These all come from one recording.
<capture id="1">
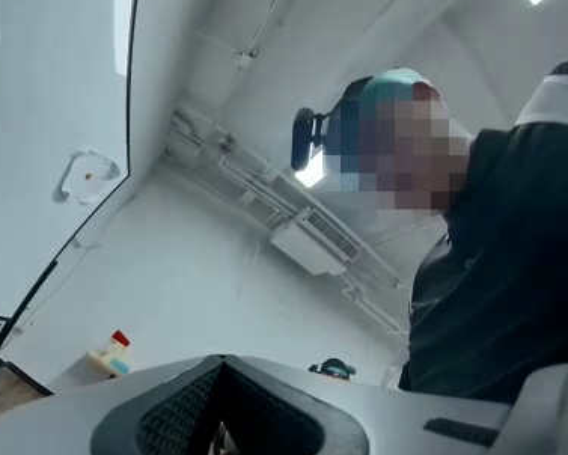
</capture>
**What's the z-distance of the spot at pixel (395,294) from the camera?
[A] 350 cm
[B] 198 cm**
[A] 350 cm

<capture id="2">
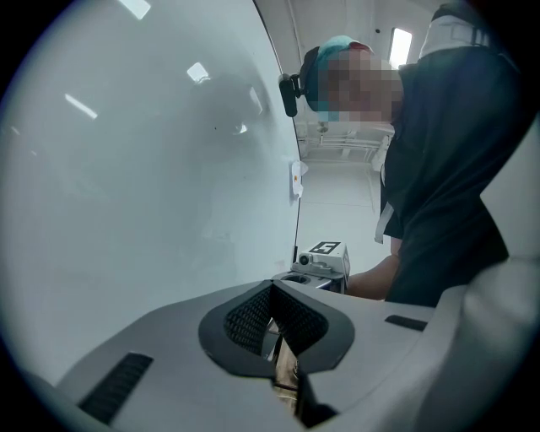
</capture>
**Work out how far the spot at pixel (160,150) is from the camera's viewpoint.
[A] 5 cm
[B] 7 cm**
[B] 7 cm

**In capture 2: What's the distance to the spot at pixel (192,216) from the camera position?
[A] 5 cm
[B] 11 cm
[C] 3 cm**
[B] 11 cm

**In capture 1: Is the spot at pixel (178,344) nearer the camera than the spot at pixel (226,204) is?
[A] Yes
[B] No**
[A] Yes

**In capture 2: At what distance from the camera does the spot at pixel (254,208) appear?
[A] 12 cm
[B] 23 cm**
[B] 23 cm

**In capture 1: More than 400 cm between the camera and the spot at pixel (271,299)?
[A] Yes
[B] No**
[B] No

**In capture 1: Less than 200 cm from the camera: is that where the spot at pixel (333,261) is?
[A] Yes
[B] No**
[B] No

